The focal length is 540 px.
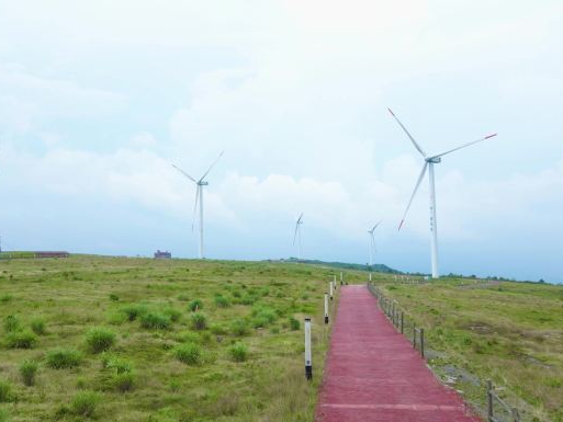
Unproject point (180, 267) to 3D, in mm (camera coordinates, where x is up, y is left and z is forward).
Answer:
(-7938, 14038, 75103)

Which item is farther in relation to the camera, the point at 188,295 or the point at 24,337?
the point at 188,295

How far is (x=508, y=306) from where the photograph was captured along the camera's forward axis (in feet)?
162

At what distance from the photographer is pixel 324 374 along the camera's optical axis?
1560 centimetres

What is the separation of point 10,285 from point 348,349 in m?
32.7

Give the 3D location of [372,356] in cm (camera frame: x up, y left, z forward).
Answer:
(-496, -308, 1864)

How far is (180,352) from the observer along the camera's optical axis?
716 inches

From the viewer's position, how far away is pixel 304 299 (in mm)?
40761

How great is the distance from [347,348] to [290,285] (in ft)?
114

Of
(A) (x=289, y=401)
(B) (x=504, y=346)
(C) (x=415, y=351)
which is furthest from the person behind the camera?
(B) (x=504, y=346)

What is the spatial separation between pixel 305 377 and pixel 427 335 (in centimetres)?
1092

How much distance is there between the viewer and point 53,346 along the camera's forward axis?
63.4 feet

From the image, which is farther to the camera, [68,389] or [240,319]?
[240,319]

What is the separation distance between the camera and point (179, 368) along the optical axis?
16741 mm

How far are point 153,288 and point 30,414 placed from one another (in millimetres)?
32169

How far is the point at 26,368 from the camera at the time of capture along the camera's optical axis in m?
14.6

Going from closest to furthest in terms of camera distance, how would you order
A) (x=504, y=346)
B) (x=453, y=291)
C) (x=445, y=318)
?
(x=504, y=346)
(x=445, y=318)
(x=453, y=291)

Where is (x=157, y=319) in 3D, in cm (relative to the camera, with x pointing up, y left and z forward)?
(-493, 563, 2449)

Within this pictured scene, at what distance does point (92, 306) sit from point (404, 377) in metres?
21.2

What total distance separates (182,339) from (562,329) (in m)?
26.0

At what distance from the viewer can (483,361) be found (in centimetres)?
2023

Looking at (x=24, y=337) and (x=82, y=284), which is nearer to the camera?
(x=24, y=337)

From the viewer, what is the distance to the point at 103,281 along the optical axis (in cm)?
4837
